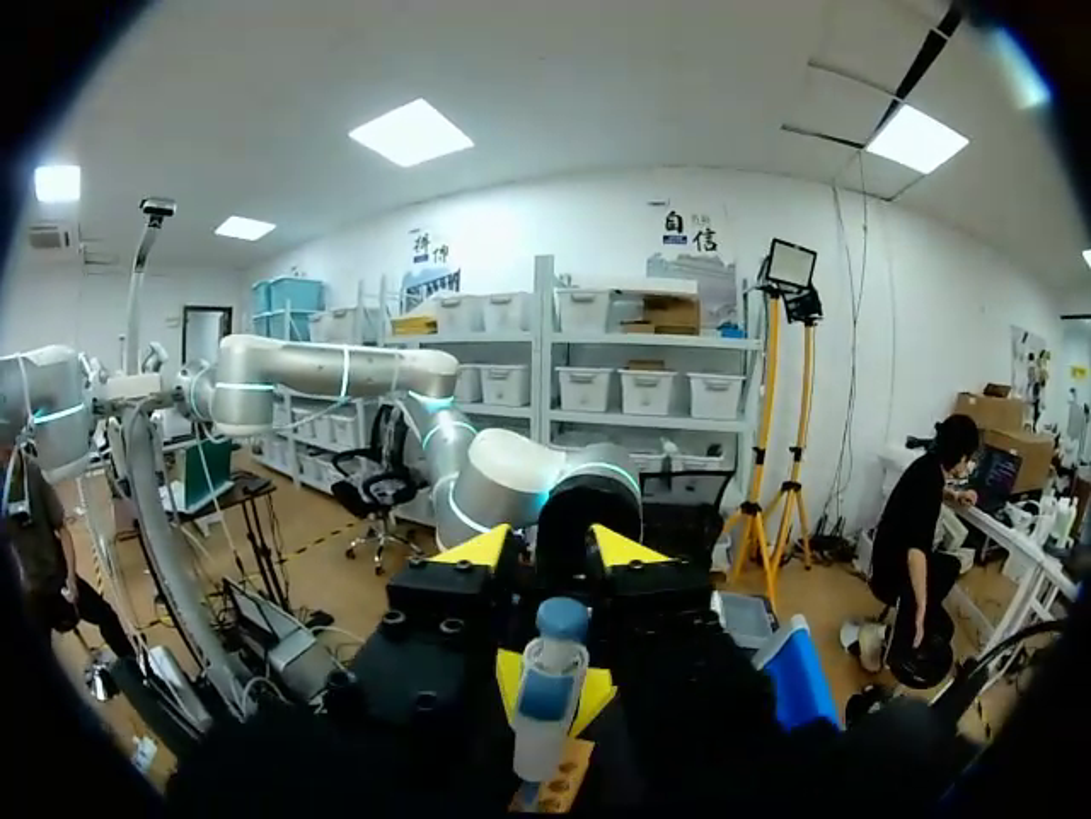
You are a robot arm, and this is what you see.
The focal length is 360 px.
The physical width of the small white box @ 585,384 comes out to 0.24 m.
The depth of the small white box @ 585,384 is 1.85 m.
